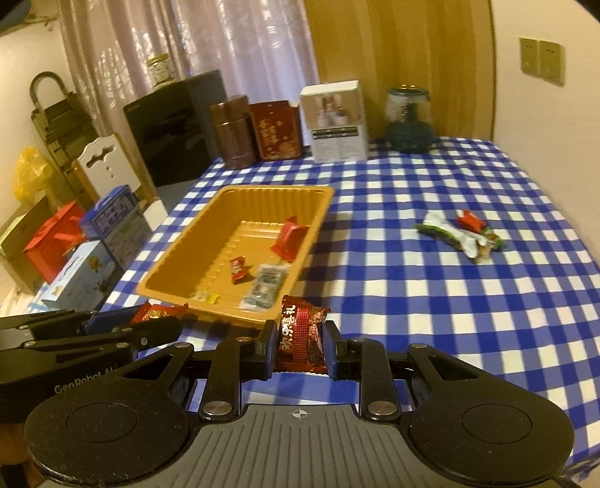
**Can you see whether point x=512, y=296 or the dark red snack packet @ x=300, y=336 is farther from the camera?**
point x=512, y=296

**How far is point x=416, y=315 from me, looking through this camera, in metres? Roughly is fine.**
0.31m

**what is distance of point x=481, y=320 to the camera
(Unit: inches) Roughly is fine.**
11in

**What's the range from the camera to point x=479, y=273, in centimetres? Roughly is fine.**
33cm

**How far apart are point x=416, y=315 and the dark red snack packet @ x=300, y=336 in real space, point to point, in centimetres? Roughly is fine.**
22cm

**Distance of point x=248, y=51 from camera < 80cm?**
no

